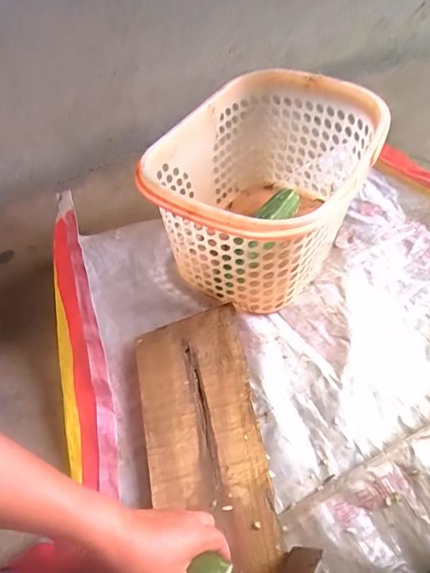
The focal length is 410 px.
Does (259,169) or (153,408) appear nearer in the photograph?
(153,408)

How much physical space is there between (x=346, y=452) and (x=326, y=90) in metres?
0.606

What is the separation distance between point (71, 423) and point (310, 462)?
1.079 ft

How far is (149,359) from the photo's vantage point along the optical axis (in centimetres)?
62.1

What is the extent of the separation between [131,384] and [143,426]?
8.3 cm

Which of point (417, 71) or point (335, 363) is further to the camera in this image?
point (417, 71)

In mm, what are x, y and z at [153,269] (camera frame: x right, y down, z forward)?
(-112, -32, 754)

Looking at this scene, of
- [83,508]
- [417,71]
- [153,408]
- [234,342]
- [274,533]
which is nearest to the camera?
[83,508]

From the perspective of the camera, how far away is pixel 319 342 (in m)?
0.643

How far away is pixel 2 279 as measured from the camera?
2.579 feet

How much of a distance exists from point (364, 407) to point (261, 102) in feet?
1.892

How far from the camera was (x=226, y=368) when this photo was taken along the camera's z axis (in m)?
0.606

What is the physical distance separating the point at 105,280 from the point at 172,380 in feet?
0.802

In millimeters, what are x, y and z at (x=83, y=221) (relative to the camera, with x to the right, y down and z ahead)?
(-287, -142, 892)

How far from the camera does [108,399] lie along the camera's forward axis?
56.8cm

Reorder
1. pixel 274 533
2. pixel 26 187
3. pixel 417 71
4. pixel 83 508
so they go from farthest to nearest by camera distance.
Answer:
pixel 417 71
pixel 26 187
pixel 274 533
pixel 83 508

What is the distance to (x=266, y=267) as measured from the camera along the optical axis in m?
0.577

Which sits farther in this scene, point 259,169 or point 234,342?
point 259,169

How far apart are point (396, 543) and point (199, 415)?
278 mm

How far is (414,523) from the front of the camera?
48.7cm

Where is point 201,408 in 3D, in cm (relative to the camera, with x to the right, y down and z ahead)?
(-1.8, 17.1, 57.5)

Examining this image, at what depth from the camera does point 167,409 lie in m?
0.573

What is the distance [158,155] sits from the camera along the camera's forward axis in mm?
630
